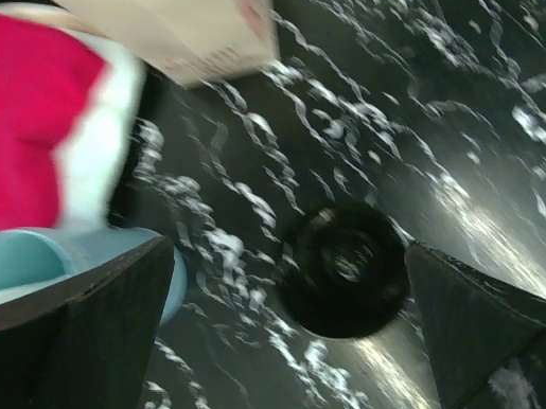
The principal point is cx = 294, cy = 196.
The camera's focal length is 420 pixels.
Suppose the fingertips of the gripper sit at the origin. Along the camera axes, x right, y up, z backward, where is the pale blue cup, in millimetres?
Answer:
(-231, -36, -197)
